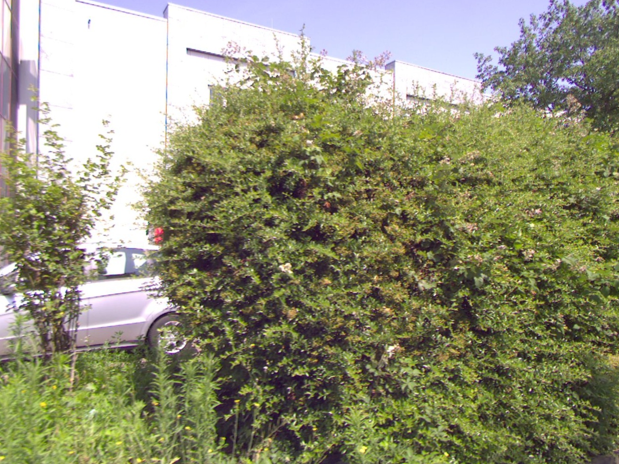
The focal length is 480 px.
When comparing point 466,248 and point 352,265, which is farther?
point 466,248

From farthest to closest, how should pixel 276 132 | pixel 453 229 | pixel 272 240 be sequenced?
1. pixel 276 132
2. pixel 453 229
3. pixel 272 240

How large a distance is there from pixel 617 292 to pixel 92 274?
12.6 ft

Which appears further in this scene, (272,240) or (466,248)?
(466,248)

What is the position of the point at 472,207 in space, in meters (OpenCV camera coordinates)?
(1.07, -0.15, 3.25)

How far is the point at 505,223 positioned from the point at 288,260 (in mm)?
1471

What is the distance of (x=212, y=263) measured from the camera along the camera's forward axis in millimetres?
2859

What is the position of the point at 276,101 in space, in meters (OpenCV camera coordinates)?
(-0.22, -0.86, 3.27)

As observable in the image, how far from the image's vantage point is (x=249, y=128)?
123 inches

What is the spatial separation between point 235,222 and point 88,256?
4.08ft

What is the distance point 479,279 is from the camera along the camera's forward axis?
2.84 m

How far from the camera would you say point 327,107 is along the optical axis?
3626 mm

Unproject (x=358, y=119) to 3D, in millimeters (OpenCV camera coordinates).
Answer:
(342, -773, 3466)

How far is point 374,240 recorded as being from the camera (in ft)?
9.58

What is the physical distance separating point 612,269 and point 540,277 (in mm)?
935

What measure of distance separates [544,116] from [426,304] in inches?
111

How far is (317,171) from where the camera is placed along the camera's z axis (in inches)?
117

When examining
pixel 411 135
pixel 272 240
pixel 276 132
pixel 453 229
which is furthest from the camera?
pixel 411 135

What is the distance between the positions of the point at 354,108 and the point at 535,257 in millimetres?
1682

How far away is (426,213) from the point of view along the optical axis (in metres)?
3.10

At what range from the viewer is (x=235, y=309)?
8.84 ft

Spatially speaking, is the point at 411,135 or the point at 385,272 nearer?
the point at 385,272

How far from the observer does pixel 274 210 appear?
2.84m
